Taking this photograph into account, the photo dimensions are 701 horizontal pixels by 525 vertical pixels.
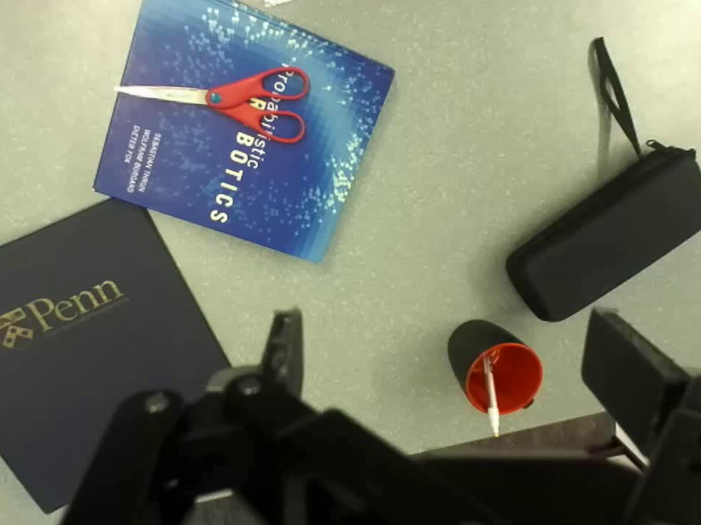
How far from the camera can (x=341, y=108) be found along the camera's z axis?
1.748ft

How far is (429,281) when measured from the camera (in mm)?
636

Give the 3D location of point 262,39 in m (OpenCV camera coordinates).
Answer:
(-0.083, -0.210, 0.503)

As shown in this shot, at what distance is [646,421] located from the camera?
13.1cm

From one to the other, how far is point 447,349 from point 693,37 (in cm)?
44.0

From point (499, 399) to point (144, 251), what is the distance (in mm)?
430

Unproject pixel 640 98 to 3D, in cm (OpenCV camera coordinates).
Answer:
(32.3, -18.4, 60.5)

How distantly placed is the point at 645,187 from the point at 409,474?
60.0 cm

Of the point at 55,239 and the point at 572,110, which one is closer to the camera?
the point at 55,239

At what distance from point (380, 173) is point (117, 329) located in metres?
0.33

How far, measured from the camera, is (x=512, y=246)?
64.0 centimetres

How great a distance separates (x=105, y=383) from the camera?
0.59 meters

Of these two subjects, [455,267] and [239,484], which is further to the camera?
[455,267]

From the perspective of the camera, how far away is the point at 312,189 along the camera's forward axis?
1.797 feet

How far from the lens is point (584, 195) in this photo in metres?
0.63

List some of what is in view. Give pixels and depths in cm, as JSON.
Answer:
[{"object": "pen", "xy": [492, 393], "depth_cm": 60.6}, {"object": "mug", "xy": [519, 375], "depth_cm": 63.1}]

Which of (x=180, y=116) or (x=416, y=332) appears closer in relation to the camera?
(x=180, y=116)

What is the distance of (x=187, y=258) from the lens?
1.900 ft
